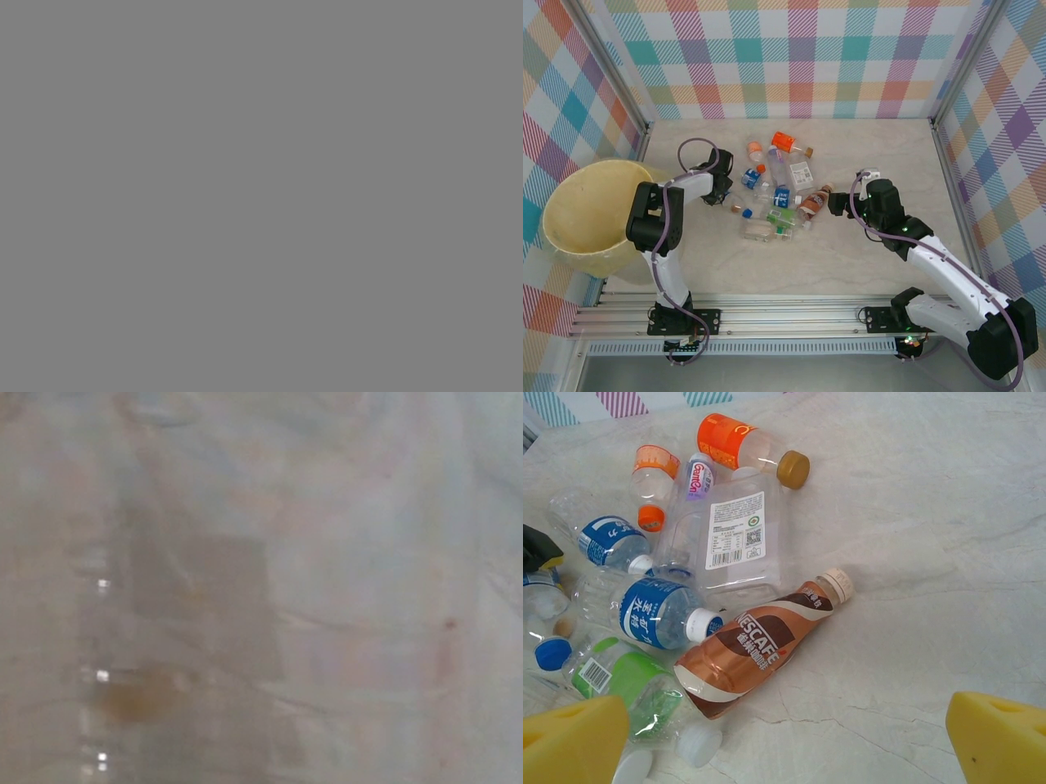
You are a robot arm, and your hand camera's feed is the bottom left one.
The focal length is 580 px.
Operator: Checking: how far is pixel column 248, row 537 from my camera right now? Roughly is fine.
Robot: 10 cm
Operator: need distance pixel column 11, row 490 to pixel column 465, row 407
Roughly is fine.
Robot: 9 cm
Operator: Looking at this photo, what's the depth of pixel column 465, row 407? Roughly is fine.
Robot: 12 cm
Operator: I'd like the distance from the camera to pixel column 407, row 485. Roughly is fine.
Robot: 12 cm
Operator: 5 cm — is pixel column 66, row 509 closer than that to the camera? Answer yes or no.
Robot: no
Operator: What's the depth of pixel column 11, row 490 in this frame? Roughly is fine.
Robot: 9 cm
